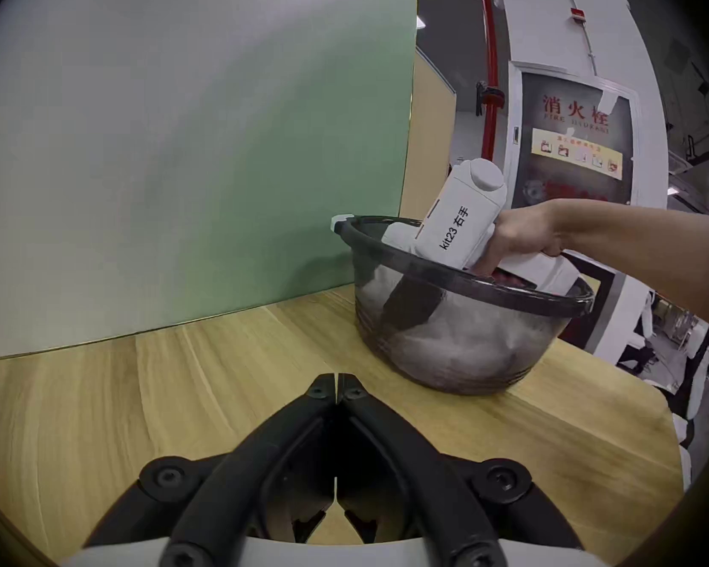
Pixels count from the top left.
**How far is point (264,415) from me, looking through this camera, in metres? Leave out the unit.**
0.193

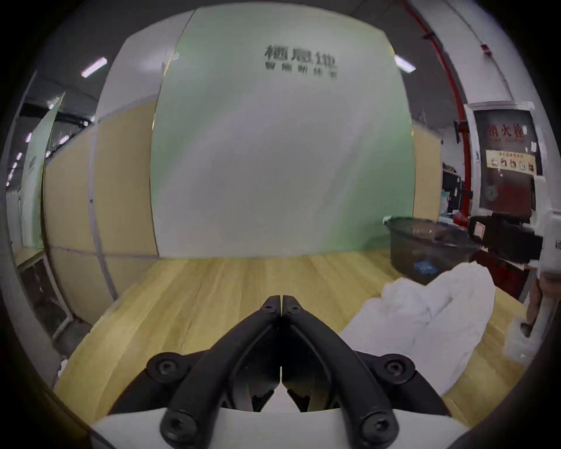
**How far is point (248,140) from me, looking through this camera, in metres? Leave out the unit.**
0.499

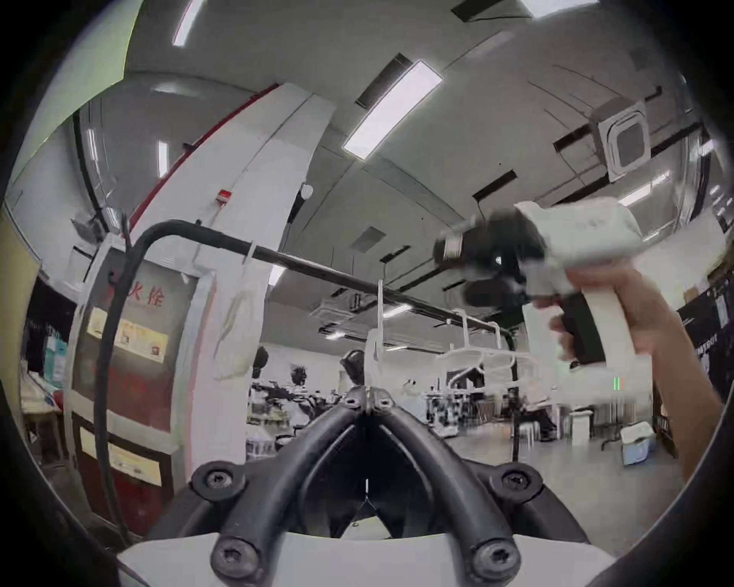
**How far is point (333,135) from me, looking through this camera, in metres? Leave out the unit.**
3.024

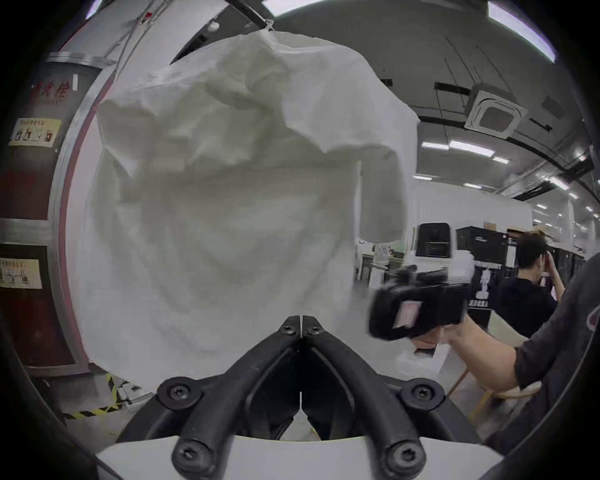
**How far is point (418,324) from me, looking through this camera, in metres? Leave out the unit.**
0.103

